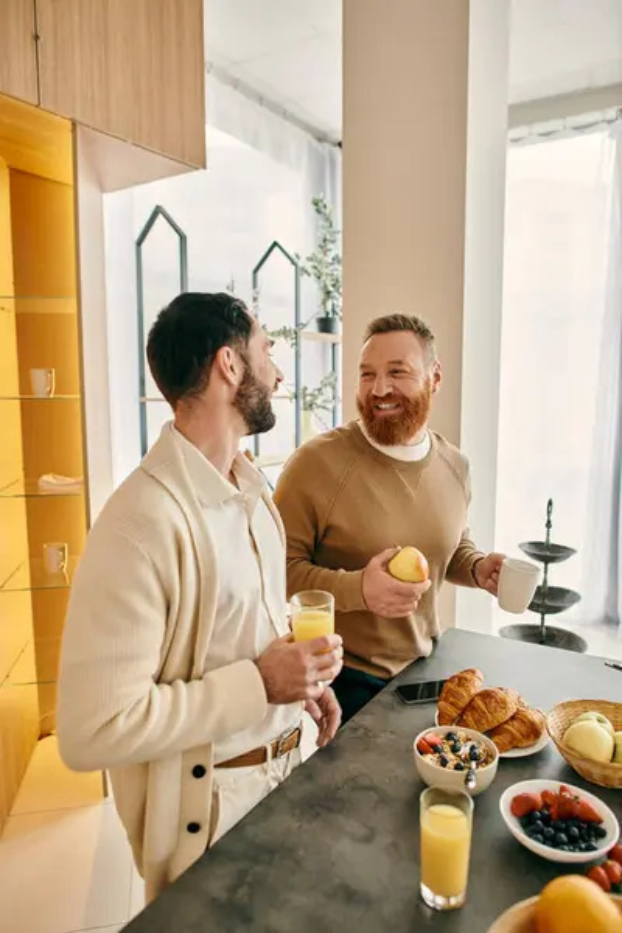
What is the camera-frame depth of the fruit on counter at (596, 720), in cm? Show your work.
Edges: (574, 719), (615, 731)
Real size parallel to the image plane ≈ 7.8 cm
Size in the image = √((615 − 574)² + (731 − 719)²) = 43 px
Focal length ≈ 660 px
Depth = focal length × real size ÷ size in the image = 660 × 7.8 ÷ 43 = 119.7 cm
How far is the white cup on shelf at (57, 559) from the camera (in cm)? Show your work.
Edges: (55, 542), (55, 575)
Real size parallel to the image plane ≈ 12.7 cm
Size in the image = 575 − 542 = 33 px
Depth = focal length × real size ÷ size in the image = 660 × 12.7 ÷ 33 = 254.0 cm
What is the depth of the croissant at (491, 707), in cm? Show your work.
Edges: (504, 688), (475, 730)
Real size parallel to the image plane ≈ 10.0 cm
Size in the image = √((504 − 475)² + (730 − 688)²) = 51 px
Depth = focal length × real size ÷ size in the image = 660 × 10.0 ÷ 51 = 129.4 cm
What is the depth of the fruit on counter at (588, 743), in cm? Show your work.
Edges: (563, 740), (614, 740)
Real size parallel to the image plane ≈ 9.0 cm
Size in the image = 614 − 563 = 51 px
Depth = focal length × real size ÷ size in the image = 660 × 9.0 ÷ 51 = 116.5 cm
